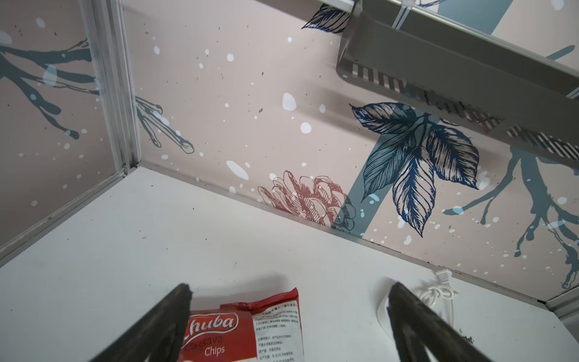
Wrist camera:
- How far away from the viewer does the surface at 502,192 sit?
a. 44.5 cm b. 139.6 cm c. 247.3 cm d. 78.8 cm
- a.
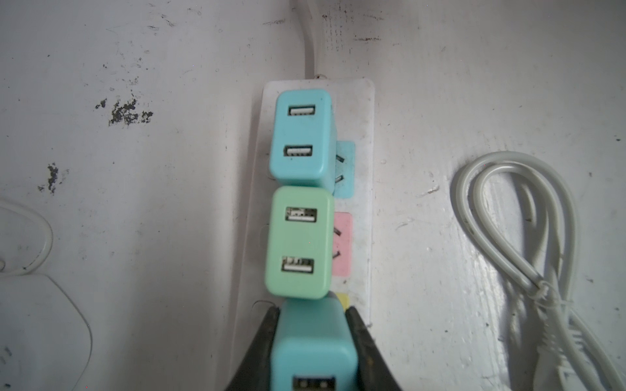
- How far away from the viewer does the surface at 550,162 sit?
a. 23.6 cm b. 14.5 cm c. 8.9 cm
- b.
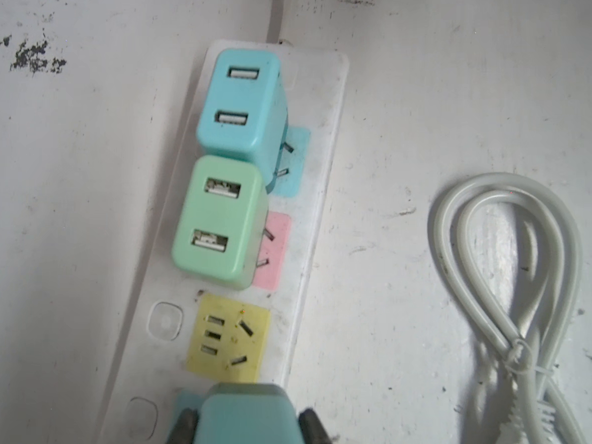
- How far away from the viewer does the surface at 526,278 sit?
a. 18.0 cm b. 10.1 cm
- a.
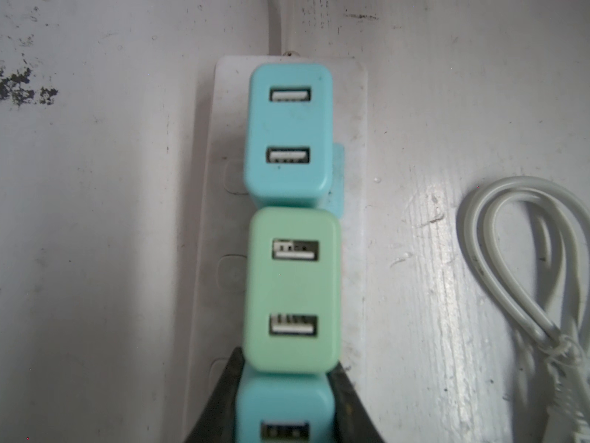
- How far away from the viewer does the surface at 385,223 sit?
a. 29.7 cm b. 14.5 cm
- b.
